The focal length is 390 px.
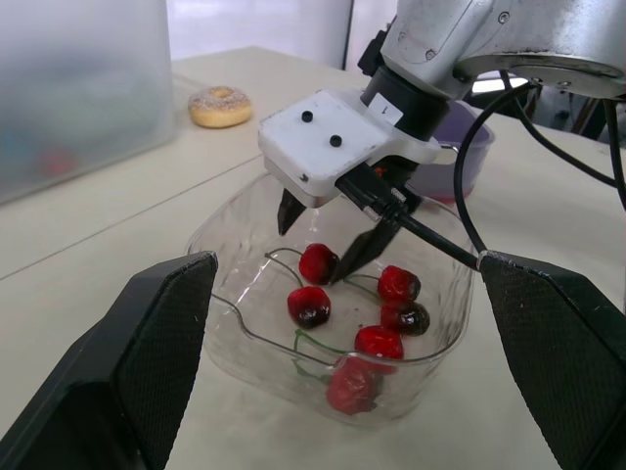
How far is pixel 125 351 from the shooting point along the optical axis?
0.058m

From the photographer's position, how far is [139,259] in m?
0.305

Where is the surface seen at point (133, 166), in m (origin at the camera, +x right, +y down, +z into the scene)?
(-0.200, -0.074, 0.423)

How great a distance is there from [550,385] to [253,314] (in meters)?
0.211

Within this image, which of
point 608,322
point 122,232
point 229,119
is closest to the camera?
point 608,322

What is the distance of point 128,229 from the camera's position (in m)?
0.335

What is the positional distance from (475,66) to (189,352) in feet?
0.578

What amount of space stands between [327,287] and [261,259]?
5.5 cm

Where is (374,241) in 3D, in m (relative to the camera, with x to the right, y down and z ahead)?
(0.038, 0.004, 0.248)

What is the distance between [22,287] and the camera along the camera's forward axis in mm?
272

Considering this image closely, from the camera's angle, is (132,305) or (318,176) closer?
(132,305)

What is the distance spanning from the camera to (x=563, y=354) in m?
0.068

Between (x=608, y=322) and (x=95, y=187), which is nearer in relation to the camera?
(x=608, y=322)

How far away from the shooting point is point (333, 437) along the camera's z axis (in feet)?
0.682

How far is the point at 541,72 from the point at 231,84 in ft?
1.860

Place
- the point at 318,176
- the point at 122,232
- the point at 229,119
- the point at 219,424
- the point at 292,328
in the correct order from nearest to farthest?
the point at 318,176
the point at 219,424
the point at 292,328
the point at 122,232
the point at 229,119

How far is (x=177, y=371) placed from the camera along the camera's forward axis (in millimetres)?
74

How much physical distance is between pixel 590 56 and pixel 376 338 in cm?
17.0

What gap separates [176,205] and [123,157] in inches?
4.54

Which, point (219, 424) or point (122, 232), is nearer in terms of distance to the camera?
point (219, 424)

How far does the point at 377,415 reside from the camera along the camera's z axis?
0.219 metres

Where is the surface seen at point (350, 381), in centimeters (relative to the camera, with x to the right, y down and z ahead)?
(1.9, 7.7, 20.1)

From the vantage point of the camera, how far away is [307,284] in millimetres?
294
